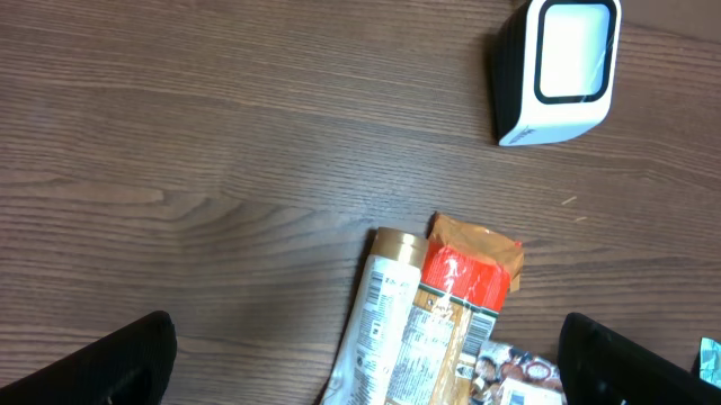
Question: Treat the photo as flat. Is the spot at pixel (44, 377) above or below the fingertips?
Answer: Below

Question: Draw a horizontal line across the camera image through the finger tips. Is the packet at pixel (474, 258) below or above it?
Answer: Above

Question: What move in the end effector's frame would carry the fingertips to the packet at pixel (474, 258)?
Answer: Right: 10.2 centimetres, down: 11.7 centimetres, forward: 20.5 centimetres

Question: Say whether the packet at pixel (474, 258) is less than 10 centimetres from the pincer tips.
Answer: No

